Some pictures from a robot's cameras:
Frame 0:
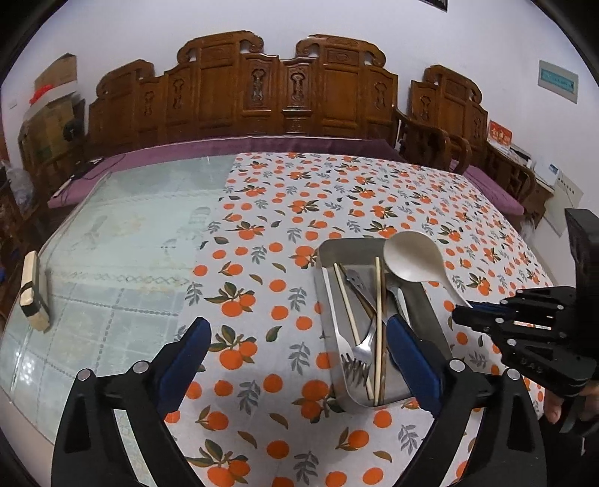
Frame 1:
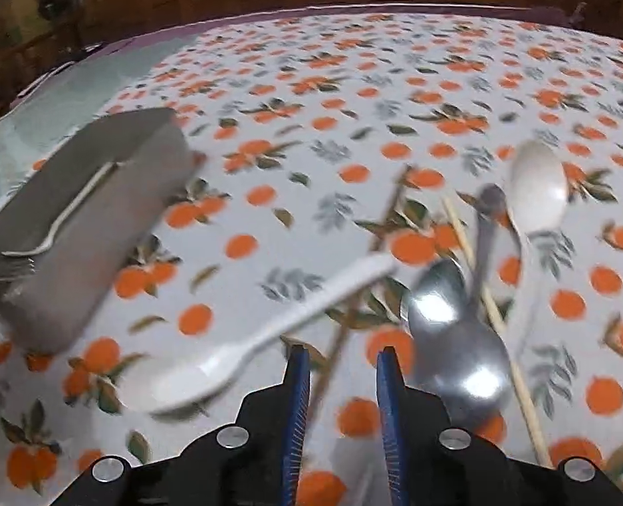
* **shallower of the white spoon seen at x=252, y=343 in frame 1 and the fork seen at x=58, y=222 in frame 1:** The white spoon.
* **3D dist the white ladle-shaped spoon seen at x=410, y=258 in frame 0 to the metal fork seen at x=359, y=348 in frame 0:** 11.7 centimetres.
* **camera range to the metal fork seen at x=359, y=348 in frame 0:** 24.2 centimetres.
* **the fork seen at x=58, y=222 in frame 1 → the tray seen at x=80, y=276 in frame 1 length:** 12.3 centimetres.
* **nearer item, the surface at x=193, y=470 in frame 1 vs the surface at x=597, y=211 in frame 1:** The surface at x=193, y=470 in frame 1.
